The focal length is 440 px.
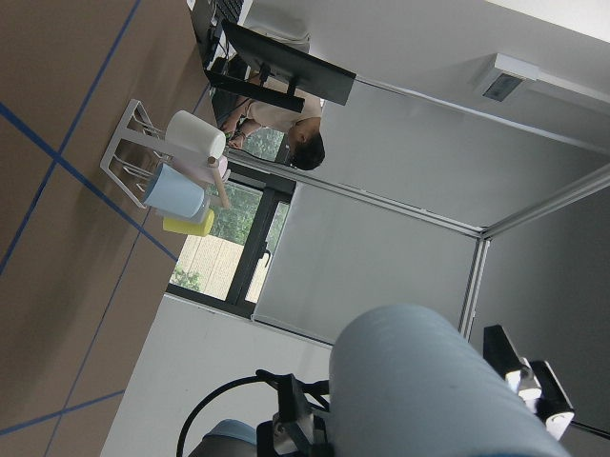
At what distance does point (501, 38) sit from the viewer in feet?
7.550

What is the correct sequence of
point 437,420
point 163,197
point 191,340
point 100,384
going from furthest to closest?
point 191,340 > point 100,384 > point 163,197 > point 437,420

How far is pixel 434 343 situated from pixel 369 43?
267.9 cm

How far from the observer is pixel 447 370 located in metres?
0.217

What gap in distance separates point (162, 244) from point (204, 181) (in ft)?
1.366

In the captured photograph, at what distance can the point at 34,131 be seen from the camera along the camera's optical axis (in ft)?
1.755

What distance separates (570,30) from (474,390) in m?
2.492

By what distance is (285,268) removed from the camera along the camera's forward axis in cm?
266.4

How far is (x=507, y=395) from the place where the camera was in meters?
0.207

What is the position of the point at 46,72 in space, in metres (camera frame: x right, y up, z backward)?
(-0.306, 0.187, -0.521)

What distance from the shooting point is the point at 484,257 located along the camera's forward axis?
4.719ft

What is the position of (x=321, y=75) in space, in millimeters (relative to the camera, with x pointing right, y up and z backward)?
(39, 371, -1056)

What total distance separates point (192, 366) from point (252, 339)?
33.7 centimetres

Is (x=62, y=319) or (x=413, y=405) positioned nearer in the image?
(x=413, y=405)

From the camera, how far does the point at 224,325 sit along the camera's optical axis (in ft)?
7.807

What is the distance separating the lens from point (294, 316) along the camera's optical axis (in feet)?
8.563

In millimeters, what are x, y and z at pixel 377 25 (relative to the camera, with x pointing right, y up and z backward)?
(405, 1151, -2473)

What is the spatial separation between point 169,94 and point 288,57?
291 millimetres

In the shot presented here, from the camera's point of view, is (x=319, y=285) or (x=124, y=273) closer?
(x=124, y=273)

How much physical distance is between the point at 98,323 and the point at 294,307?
176.2 centimetres

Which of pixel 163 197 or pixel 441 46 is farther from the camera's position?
pixel 441 46

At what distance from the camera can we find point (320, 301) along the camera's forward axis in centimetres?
263.6

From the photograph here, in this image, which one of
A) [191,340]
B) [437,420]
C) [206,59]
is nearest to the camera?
[437,420]
